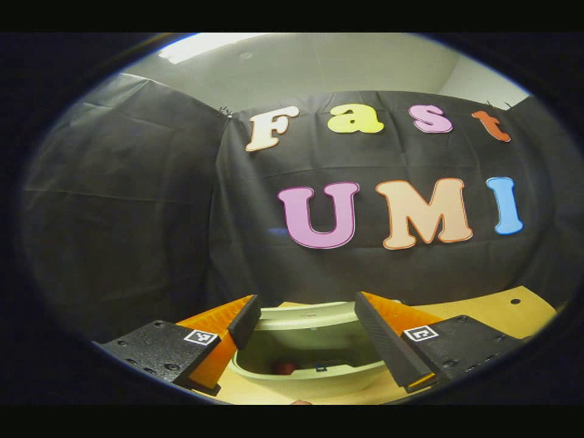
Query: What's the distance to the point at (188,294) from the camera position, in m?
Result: 0.699 m.
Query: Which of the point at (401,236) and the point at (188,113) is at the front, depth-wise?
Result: The point at (401,236).
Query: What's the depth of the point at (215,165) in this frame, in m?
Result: 0.930 m.
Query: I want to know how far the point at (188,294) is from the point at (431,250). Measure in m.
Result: 1.011 m.
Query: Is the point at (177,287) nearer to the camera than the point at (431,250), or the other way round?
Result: The point at (431,250).
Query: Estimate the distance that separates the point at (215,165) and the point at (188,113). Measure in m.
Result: 0.371 m.
